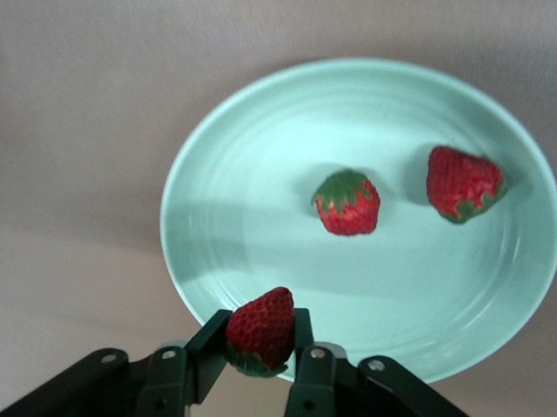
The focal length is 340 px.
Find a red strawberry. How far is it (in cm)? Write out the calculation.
Pixel: (466, 182)
Opposite edges: (453, 222), (473, 155)
Span in pixels = √((473 - 453)² + (222 - 155)²) = 70 px
Physical span ≈ 3.1 cm
Depth = focal length · physical span / span in pixels = 340 · 3.1 / 70 = 15.1 cm
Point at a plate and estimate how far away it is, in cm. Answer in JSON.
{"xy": [430, 293], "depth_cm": 19.8}
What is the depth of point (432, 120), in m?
0.15
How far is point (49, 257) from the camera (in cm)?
24.6
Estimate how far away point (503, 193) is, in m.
0.15
